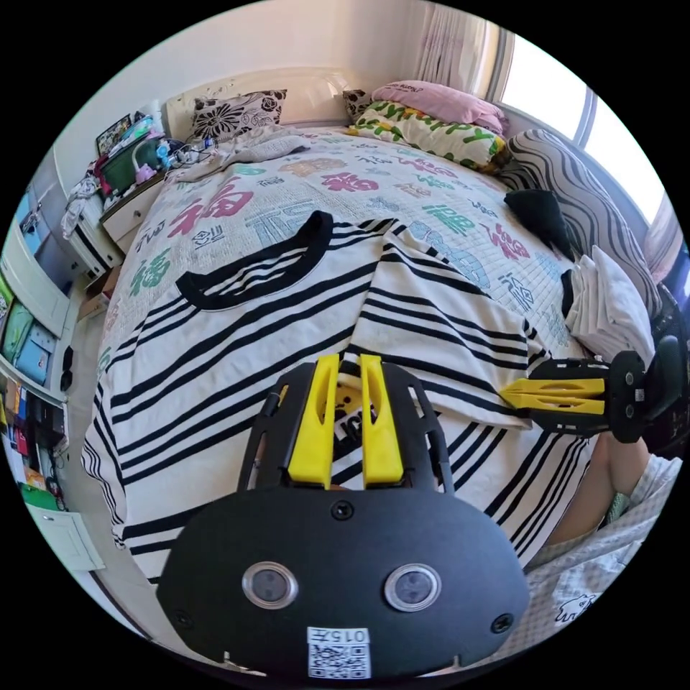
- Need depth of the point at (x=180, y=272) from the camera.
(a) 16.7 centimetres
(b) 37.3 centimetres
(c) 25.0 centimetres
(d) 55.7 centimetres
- c
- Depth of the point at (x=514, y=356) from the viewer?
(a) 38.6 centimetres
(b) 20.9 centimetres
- b
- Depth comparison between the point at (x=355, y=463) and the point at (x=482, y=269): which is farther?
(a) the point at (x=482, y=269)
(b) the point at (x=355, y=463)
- a
